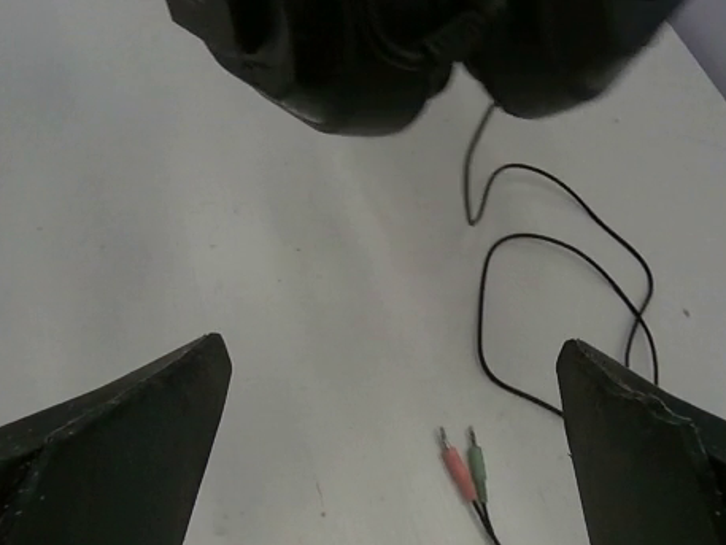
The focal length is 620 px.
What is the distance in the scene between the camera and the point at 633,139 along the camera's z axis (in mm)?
574

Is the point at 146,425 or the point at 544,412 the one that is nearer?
the point at 146,425

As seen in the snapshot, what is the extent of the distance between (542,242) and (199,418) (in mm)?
395

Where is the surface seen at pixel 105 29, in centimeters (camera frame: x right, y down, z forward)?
(-19.6, -18.6, 49.6)

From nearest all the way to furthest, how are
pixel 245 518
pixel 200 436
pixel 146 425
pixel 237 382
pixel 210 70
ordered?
pixel 146 425
pixel 200 436
pixel 245 518
pixel 237 382
pixel 210 70

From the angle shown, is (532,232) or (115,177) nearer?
(115,177)

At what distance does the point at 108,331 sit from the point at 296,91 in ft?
0.955

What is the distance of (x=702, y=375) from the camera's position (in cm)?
45.1

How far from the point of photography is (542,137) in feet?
1.787

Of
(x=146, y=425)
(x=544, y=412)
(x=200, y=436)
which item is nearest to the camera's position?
(x=146, y=425)

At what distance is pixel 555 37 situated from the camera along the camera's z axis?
0.389 feet

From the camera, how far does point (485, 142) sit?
1.726ft

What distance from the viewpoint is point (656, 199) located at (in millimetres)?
539

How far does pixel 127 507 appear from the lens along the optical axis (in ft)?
0.335

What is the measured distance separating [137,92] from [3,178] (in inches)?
4.38

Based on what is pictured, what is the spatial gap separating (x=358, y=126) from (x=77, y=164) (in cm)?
35.4

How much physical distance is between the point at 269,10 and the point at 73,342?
0.302m

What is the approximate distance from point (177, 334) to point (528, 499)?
23.7 centimetres

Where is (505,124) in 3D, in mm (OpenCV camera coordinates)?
(126, -130, 543)

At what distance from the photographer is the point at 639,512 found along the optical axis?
94 millimetres

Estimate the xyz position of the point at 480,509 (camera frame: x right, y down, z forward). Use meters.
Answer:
(0.070, 0.141, 0.363)

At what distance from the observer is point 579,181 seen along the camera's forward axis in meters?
0.527

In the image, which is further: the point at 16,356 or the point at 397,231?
the point at 397,231
